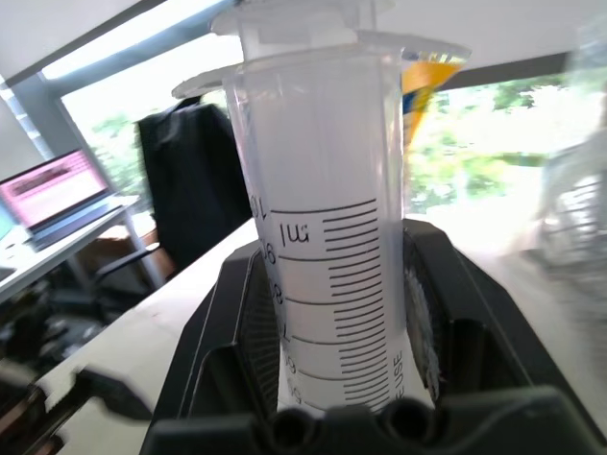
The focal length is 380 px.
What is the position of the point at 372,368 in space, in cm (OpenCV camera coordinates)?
(1.6, 3.4, 9.1)

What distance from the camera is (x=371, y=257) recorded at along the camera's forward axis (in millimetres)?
80

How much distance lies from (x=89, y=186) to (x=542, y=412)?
1.421 metres

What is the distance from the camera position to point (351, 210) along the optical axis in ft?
0.249

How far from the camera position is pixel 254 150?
78 mm

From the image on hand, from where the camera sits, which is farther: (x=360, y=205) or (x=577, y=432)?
(x=360, y=205)

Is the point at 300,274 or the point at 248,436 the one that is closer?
the point at 248,436

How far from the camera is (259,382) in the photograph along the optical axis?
6.8cm

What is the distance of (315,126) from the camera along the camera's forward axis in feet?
0.236

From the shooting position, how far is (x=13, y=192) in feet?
3.561

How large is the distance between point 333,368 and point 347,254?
0.030 meters

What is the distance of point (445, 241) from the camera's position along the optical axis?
3.14 inches

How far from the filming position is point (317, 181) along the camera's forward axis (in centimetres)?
7.4

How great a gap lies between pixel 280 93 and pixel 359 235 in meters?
0.032

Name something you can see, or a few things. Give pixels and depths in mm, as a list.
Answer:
- syringe (327, 237): 77 mm

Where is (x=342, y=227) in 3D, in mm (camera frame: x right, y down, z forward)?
(8, 0, 76)

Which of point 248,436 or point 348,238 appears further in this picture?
point 348,238
